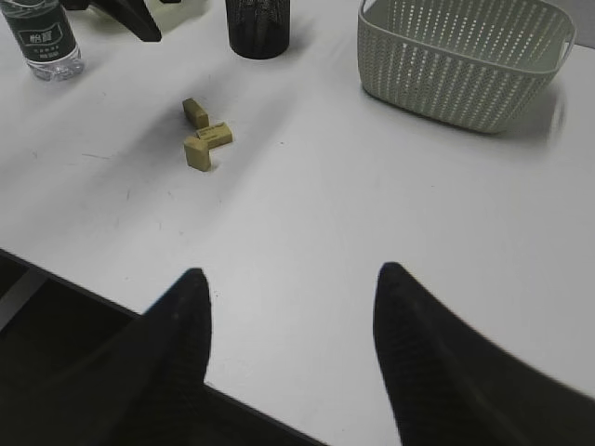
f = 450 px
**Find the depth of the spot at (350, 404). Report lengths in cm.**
32

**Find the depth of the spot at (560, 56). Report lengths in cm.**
45

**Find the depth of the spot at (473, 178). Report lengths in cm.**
45

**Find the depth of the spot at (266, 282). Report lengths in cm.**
38

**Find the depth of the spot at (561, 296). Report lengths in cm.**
37

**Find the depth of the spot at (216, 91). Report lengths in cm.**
52

